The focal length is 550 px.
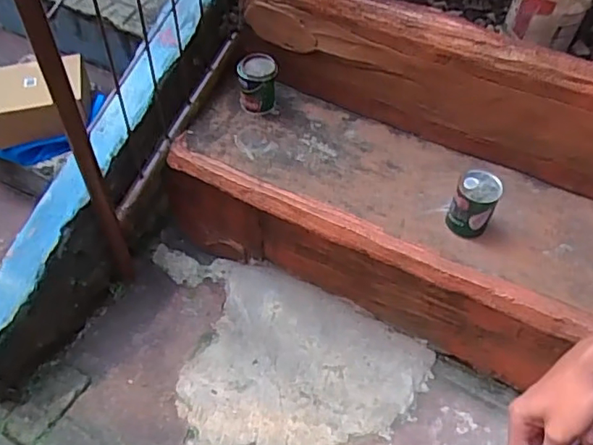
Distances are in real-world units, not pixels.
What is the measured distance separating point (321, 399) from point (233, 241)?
1.752 feet

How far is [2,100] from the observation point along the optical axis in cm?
148.0

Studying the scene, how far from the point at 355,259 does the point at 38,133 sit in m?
0.891

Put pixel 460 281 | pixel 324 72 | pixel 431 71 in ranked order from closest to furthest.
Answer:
pixel 460 281
pixel 431 71
pixel 324 72

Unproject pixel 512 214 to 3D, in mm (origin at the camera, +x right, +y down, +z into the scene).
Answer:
(555, -21, 1407)

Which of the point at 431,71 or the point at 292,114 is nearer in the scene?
the point at 431,71

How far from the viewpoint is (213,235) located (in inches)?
68.48

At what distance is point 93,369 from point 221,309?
14.90 inches

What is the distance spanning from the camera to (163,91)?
5.023 ft

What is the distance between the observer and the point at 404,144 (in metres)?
1.559

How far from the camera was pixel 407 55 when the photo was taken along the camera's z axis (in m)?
1.421

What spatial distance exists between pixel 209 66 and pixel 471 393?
46.53 inches

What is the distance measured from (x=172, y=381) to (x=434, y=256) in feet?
2.500

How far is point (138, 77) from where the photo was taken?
146.9cm

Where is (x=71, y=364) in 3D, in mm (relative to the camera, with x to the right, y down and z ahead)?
(-613, 388, 1528)

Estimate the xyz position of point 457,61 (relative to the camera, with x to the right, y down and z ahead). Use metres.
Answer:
(0.400, -0.400, 1.367)

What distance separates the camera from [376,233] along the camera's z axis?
4.486ft

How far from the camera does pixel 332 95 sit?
1.638 m

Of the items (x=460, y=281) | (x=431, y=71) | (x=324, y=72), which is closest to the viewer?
(x=460, y=281)

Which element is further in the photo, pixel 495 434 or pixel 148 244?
pixel 148 244

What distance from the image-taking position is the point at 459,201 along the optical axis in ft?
4.157

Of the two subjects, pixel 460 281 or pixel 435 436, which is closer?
pixel 460 281

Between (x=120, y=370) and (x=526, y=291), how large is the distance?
42.26 inches
